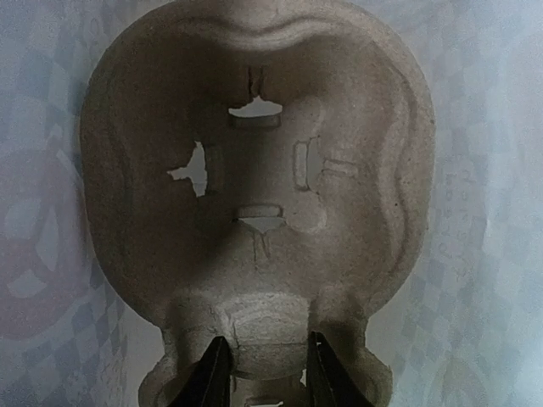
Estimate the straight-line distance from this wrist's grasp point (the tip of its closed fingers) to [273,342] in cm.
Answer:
1.2

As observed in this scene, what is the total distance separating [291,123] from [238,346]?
0.268 ft

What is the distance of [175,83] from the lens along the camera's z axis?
0.088 meters

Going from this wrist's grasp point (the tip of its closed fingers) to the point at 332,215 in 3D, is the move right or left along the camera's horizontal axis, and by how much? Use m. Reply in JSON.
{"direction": "right", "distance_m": 0.024}

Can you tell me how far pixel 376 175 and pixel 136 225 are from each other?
3.16 inches

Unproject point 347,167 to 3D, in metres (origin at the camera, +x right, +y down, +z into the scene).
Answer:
(0.029, -0.012, 0.101)

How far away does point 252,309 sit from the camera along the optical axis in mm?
86

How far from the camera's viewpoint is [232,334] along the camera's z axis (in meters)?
0.085

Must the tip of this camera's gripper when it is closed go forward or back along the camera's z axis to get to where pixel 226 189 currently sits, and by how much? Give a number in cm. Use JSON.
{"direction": "forward", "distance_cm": 2.3}

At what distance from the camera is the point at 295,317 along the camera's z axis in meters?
0.086

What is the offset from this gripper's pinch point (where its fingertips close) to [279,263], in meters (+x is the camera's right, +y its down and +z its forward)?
(0.004, -0.030, 0.006)

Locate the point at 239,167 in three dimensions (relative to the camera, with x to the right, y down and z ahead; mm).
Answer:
(-10, -13, 115)

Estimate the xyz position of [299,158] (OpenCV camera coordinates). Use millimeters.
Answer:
(13, -17, 114)

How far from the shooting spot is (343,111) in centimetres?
9.6

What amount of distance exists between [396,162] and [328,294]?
0.048 meters

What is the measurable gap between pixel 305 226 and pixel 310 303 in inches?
1.37

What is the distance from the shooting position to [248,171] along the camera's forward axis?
11.6cm

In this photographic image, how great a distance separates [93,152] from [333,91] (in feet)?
0.264

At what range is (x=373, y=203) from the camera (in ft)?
0.307

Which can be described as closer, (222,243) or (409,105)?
(409,105)

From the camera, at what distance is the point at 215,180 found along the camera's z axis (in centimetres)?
11.6

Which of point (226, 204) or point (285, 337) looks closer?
point (285, 337)

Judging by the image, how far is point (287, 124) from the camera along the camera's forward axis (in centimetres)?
11.0

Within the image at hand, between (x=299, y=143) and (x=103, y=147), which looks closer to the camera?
(x=103, y=147)

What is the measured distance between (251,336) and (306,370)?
0.98 inches
